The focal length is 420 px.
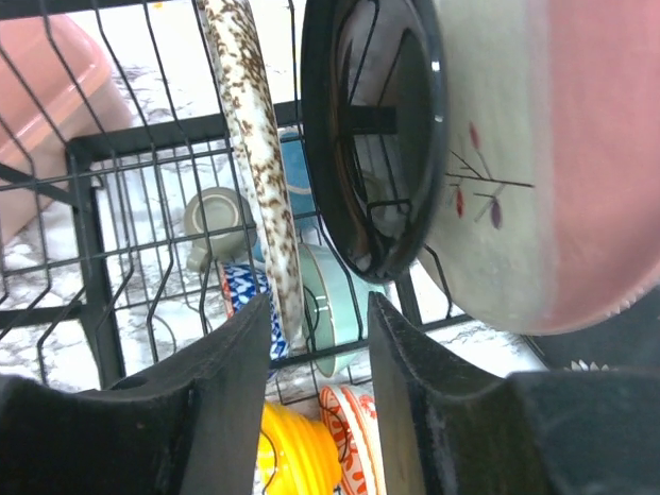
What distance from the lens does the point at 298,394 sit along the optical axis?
1.400ft

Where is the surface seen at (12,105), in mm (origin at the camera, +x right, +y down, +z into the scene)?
(-231, -103, 303)

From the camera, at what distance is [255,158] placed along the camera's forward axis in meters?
0.14

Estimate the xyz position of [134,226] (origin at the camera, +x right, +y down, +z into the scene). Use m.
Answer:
(-0.203, -0.021, 0.432)

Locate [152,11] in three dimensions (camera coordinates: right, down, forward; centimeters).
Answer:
(-20.1, -26.7, 46.9)

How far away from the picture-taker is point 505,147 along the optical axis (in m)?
0.15

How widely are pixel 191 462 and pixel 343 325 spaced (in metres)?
0.26

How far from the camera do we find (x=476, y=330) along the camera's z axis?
45.6 centimetres

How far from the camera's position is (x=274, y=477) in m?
0.30

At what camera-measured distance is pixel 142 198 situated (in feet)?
1.44

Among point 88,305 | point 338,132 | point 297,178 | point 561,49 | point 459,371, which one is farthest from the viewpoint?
point 88,305

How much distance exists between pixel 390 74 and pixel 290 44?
14.19 inches

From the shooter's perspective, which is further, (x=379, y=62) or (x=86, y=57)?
(x=86, y=57)

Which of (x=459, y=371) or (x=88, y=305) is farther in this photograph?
(x=88, y=305)

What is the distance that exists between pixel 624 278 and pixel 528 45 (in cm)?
7.8

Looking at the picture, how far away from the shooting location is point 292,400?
1.394 feet

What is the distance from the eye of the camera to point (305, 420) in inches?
13.84

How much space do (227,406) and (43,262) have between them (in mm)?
429

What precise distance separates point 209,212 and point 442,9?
0.26 meters

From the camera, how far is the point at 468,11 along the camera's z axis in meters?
0.16

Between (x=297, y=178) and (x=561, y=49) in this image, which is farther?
(x=297, y=178)

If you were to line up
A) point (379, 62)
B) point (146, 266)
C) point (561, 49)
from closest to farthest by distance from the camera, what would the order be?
point (561, 49) → point (379, 62) → point (146, 266)
